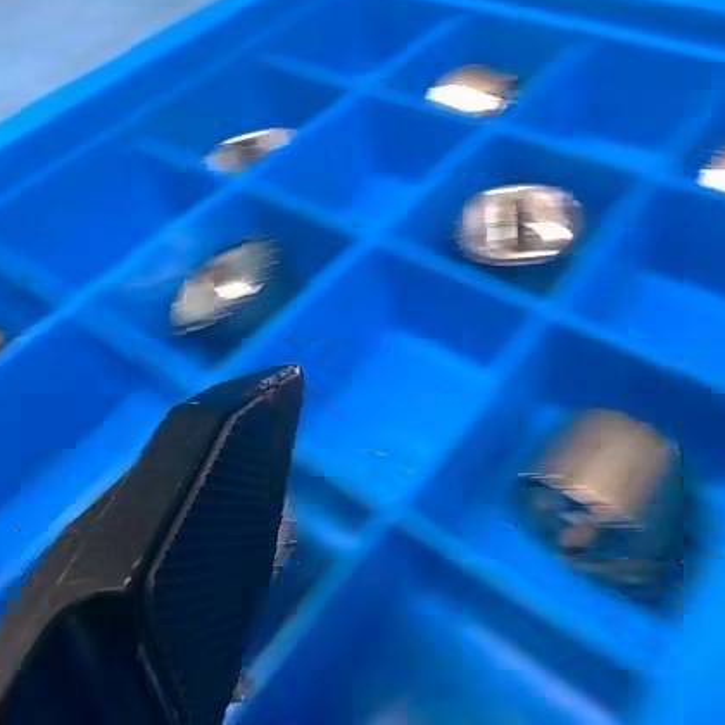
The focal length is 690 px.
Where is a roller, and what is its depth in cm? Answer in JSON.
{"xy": [601, 475], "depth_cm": 13.9}
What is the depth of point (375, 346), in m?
0.207
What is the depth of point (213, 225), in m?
0.205
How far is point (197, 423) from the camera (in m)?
0.077
